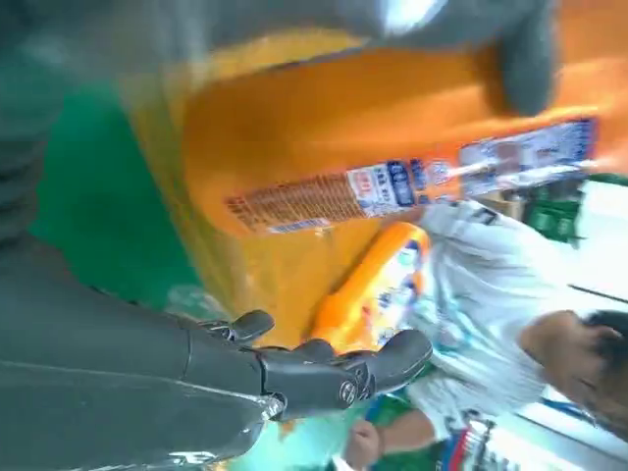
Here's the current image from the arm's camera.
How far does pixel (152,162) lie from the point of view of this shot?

319 mm

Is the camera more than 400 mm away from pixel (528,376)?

yes

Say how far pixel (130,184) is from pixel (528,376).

877 mm

